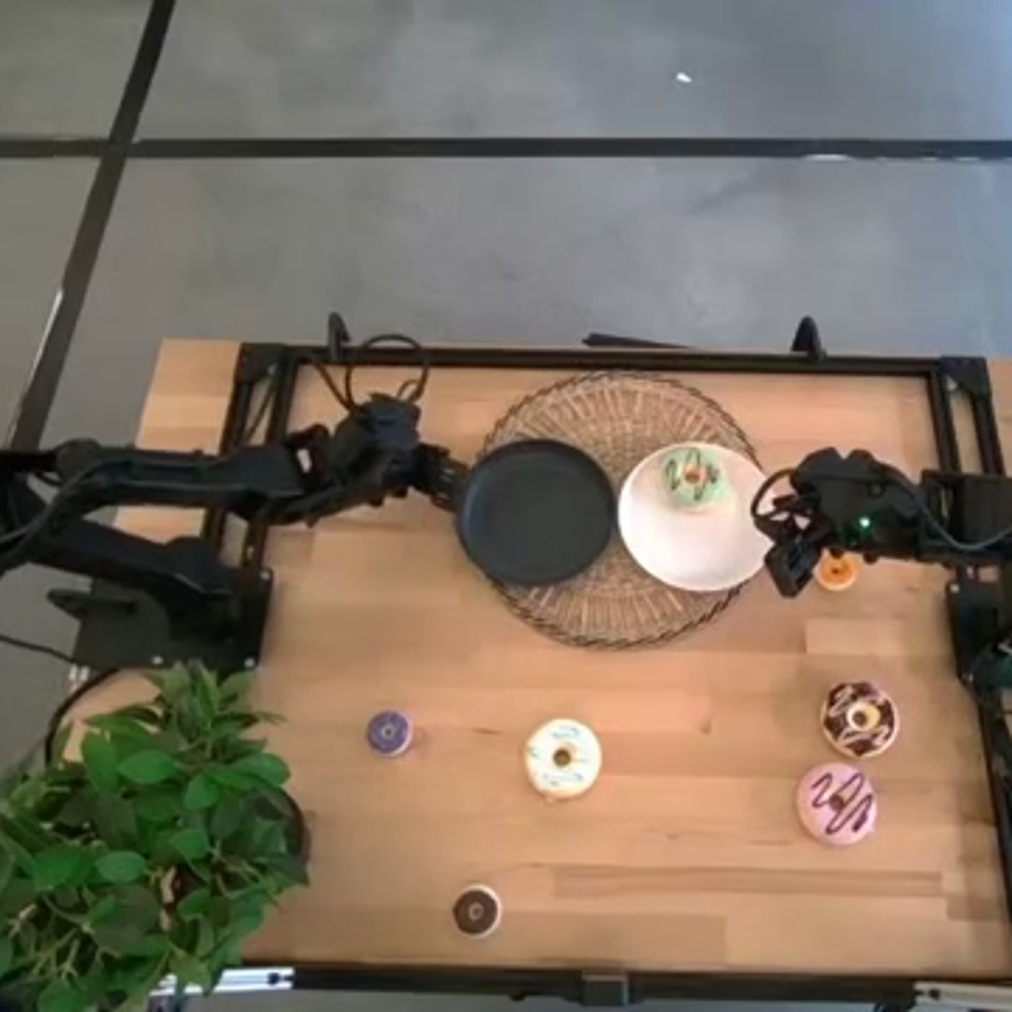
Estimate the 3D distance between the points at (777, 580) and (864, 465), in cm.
15.7
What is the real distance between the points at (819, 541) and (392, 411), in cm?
45.2
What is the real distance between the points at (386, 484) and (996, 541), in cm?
60.3
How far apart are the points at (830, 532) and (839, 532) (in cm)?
1.1
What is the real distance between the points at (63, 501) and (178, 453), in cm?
10.8
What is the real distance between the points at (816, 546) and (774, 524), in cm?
6.0
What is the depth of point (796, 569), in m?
0.888
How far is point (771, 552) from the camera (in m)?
0.888
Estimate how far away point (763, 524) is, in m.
0.973
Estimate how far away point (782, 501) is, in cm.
99.6
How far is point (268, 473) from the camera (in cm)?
84.3
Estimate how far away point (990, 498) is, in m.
0.785
